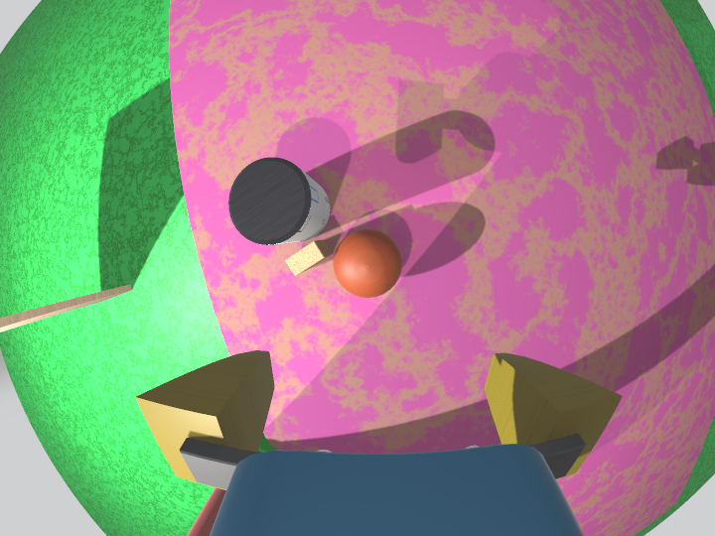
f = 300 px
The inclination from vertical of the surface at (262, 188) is 90 deg.
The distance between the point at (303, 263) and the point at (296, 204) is 74 mm.
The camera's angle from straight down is 7 deg.
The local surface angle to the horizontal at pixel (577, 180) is 0 deg.
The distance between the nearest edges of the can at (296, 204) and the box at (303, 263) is 8 mm.
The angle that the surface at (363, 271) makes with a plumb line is 82 deg.
